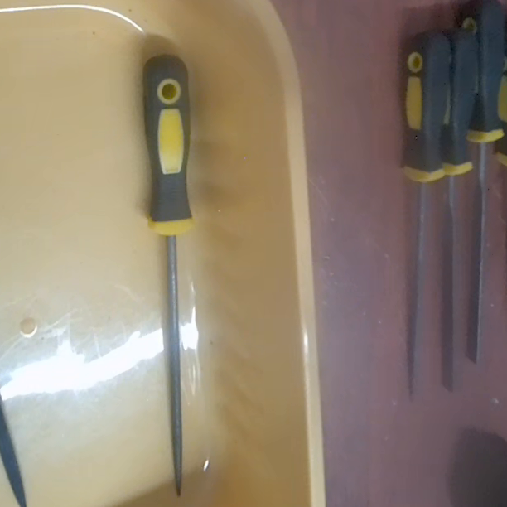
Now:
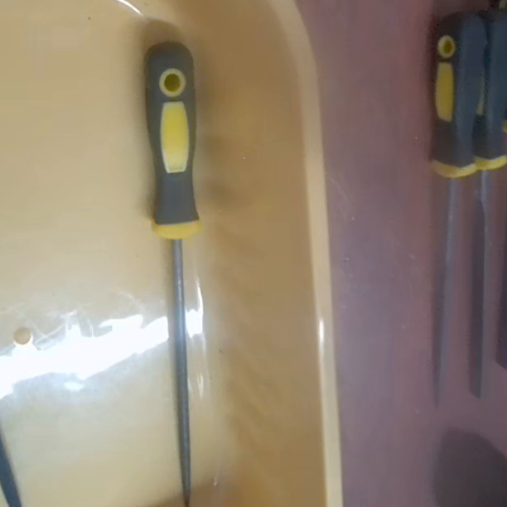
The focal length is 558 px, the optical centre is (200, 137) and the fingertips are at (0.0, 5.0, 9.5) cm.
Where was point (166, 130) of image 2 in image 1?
[163, 134]
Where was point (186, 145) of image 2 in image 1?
[181, 148]
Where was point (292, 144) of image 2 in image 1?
[278, 147]
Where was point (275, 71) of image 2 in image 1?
[262, 81]
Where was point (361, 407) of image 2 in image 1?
[342, 398]
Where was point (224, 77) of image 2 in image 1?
[216, 86]
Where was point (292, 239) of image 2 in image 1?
[278, 230]
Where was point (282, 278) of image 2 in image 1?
[269, 272]
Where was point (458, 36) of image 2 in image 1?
[425, 52]
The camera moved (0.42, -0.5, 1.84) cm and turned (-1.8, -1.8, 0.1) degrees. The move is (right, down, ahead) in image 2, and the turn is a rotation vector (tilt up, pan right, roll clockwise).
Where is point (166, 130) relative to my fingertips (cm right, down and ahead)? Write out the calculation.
Same point in image 1: (163, 134)
Lens distortion: small
Corrected for the turn = (163, 134) rotated by (1.8, 1.8, -0.1) degrees = (181, 117)
Parallax in x = 181 − 166 = 15 px
Pixels from centre = 181 − 200 = -19 px
Depth = (focal length × move right − pixels from centre × move ahead) ÷ parallax = (558 × 0.42 − (-19) × 1.84) ÷ 15 = (234.36 − (-34.96)) ÷ 15 = 269.32 ÷ 15 = 18.0 cm
Right of the camera = (x − centre x) × depth ÷ focal length = (166 − 200) × 18.0 ÷ 558 = -1.1 cm
Down from the camera = (y − centre y) × depth ÷ focal length = (130 − 137) × 18.0 ÷ 558 = -0.2 cm
Offset = (right, down, depth) − fingertips = (-1.1, -0.2, 18.0) − (0.0, 5.0, 9.5) = (-1.1, -5.2, 8.5) cm
Would the fingertips close on that exact spot? no
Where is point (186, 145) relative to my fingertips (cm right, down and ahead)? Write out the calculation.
Same point in image 1: (181, 148)
Lens distortion: small
Corrected for the turn = (181, 148) rotated by (1.8, 1.8, -0.1) degrees = (199, 130)
Parallax in y = 130 − 145 = -15 px
Pixels from centre = 130 − 137 = -7 px
Depth = (focal length × move down − pixels from centre × move ahead) ÷ parallax = (558 × (-0.5) − (-7) × 1.84) ÷ (-15) = (-279 − (-12.88)) ÷ (-15) = -266.12 ÷ (-15) = 17.7 cm
Right of the camera = (x − centre x) × depth ÷ focal length = (186 − 200) × 17.7 ÷ 558 = -0.4 cm
Down from the camera = (y − centre y) × depth ÷ focal length = (145 − 137) × 17.7 ÷ 558 = 0.3 cm
Offset = (right, down, depth) − fingertips = (-0.4, 0.3, 17.7) − (0.0, 5.0, 9.5) = (-0.4, -4.7, 8.2) cm
Would the fingertips close on that exact spot? no
